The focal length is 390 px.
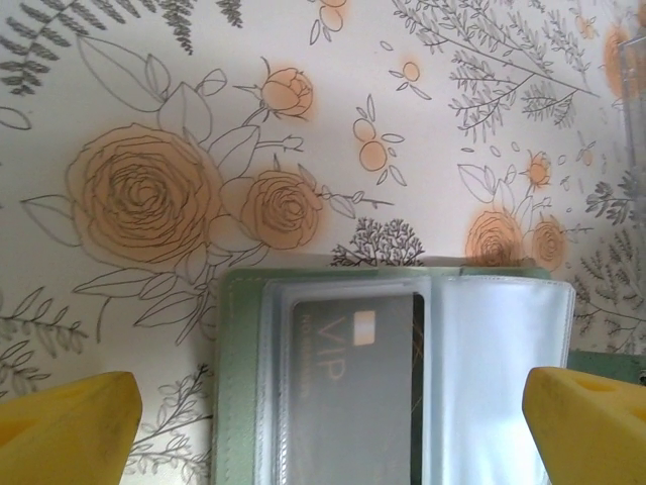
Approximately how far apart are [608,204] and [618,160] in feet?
0.10

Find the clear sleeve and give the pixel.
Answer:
[495,384]

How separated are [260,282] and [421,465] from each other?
9.3cm

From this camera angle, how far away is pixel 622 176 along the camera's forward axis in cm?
24.2

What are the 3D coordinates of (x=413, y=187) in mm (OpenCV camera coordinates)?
(35, -22, 158)

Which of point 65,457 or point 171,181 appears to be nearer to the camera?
point 65,457

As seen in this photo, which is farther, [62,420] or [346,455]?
[346,455]

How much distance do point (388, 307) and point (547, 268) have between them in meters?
0.11

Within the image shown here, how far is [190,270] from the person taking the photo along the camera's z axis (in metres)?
0.12

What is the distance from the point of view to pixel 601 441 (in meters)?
0.07

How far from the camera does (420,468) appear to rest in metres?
0.14

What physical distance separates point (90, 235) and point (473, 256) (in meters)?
0.15

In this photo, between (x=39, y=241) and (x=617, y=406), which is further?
(x=39, y=241)

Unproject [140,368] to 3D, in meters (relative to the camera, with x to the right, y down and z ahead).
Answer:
(-0.051, 0.034, 0.108)

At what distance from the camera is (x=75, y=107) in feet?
0.34

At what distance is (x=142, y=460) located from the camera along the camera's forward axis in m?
0.11

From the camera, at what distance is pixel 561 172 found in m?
0.21

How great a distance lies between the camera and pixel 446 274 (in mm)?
153
